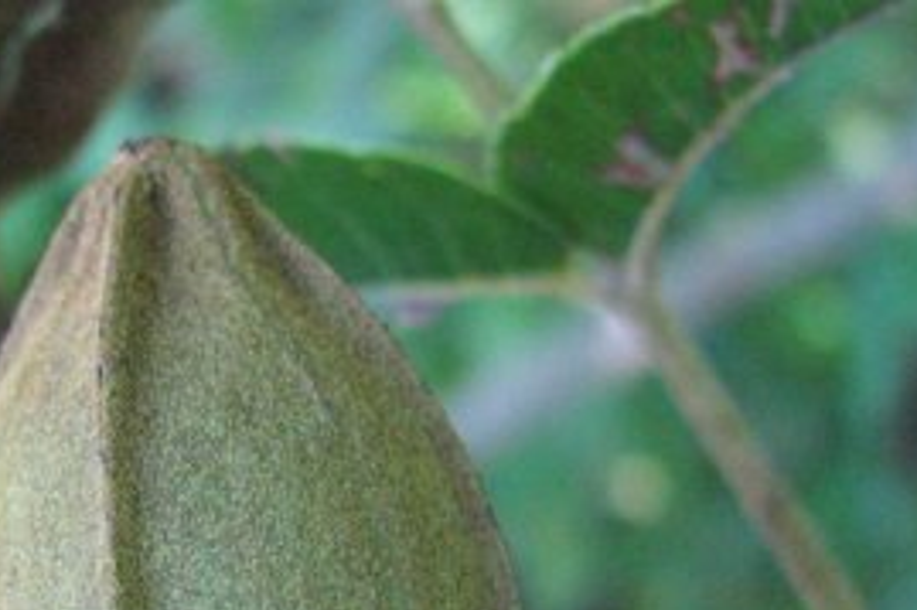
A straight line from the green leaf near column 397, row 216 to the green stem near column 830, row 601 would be 3.2 cm long.
